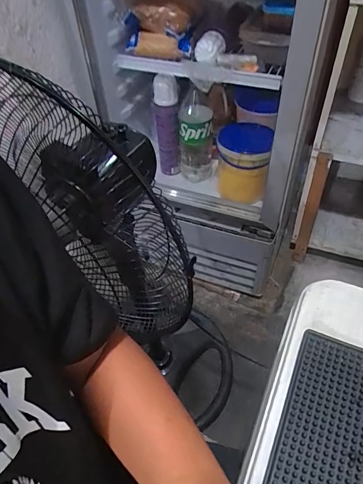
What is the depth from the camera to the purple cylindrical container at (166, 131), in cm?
104.9
